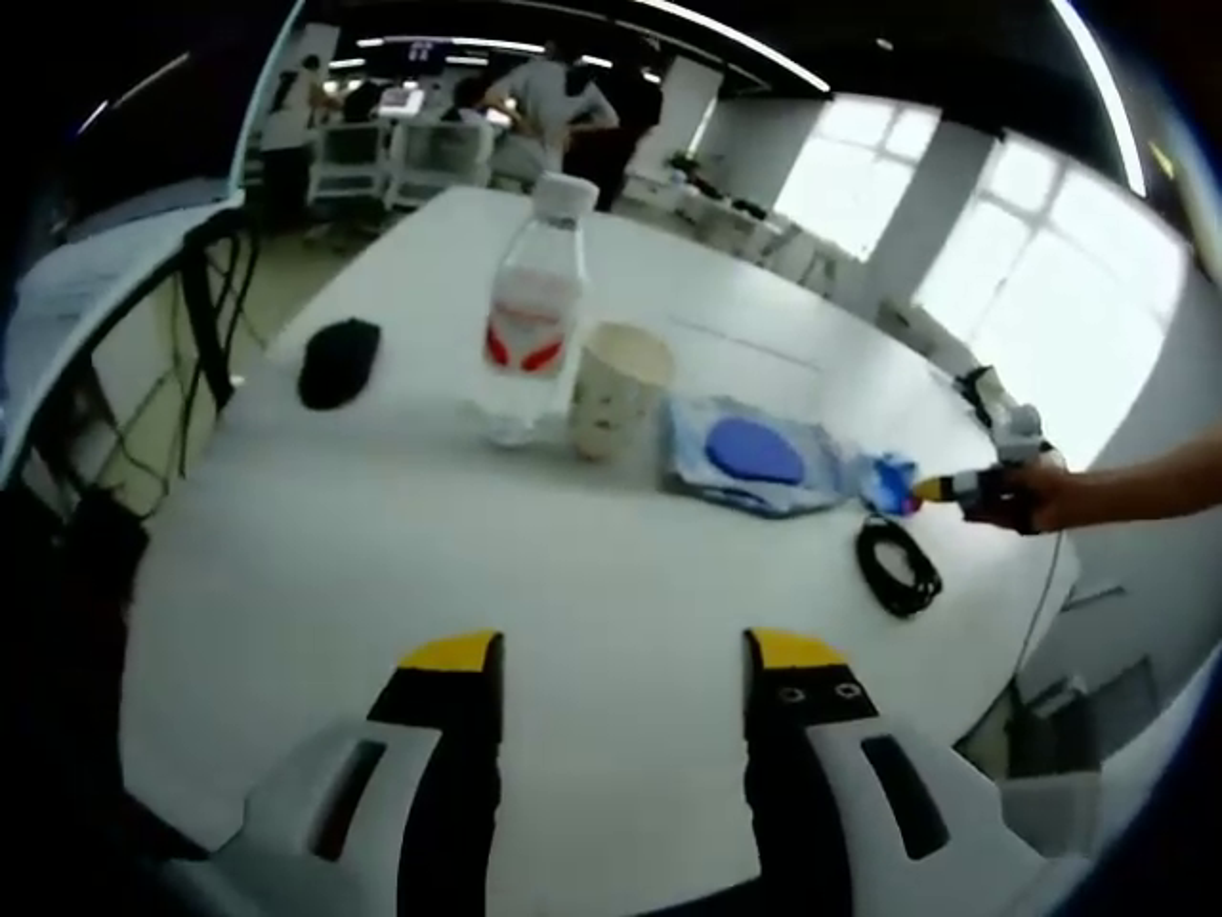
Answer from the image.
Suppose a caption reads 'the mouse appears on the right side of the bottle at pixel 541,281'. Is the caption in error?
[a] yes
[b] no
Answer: [a] yes
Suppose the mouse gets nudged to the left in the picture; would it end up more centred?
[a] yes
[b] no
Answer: [b] no
